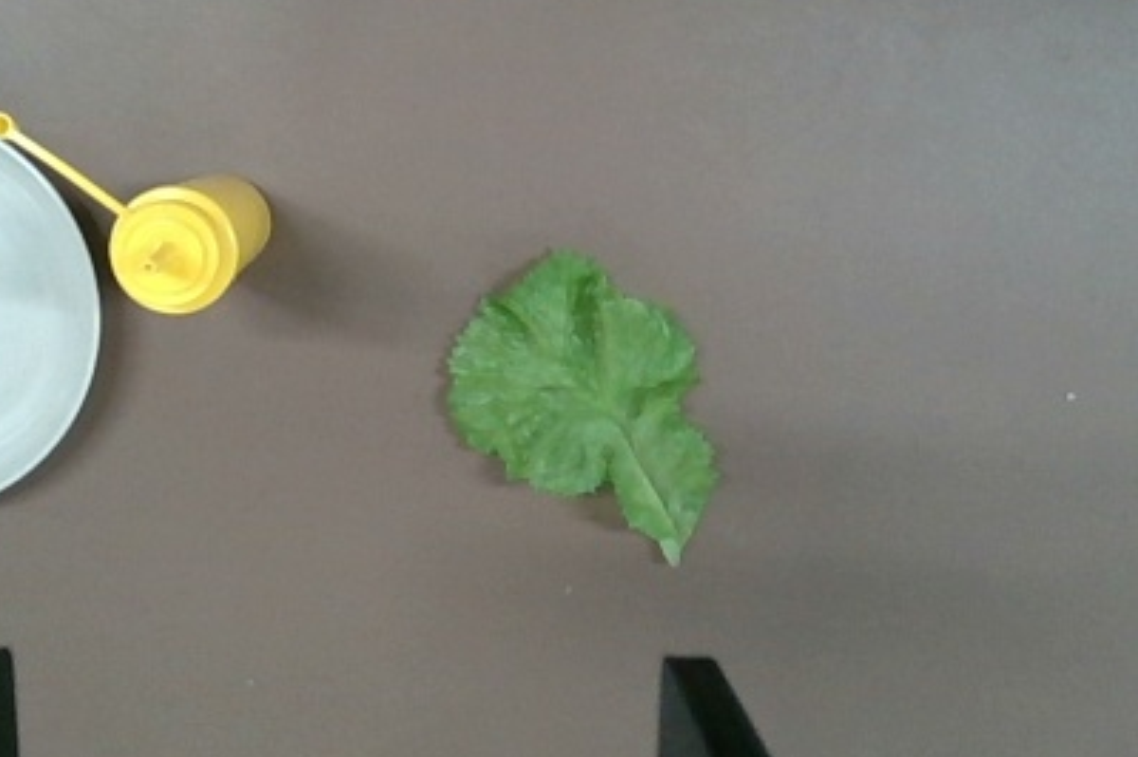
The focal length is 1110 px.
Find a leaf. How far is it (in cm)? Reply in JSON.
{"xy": [573, 374], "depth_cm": 55.4}
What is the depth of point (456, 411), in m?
0.558
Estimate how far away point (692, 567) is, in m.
0.580
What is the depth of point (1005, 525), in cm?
58.3
